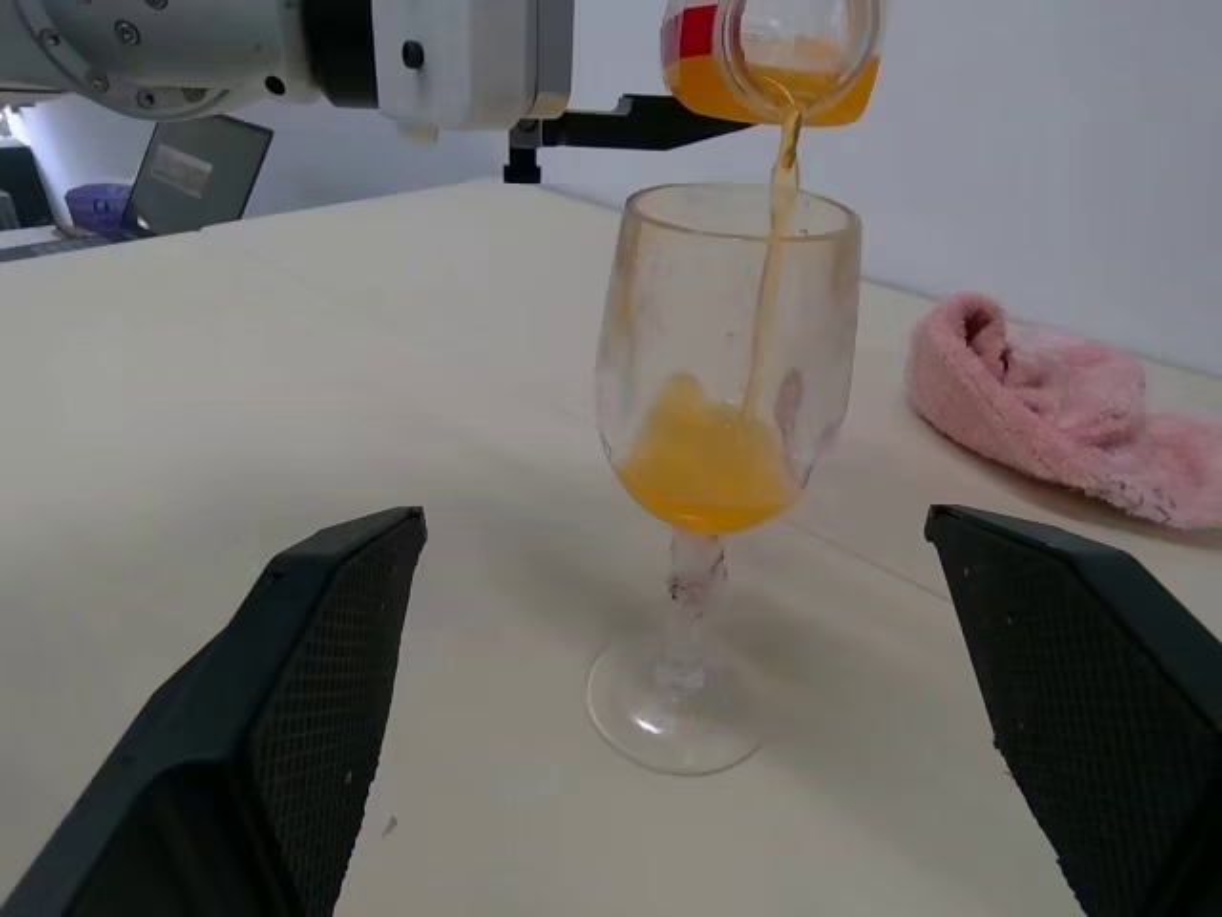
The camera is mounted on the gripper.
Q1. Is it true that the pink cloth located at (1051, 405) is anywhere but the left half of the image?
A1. Yes

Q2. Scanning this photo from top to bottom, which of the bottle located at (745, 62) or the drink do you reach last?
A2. The drink

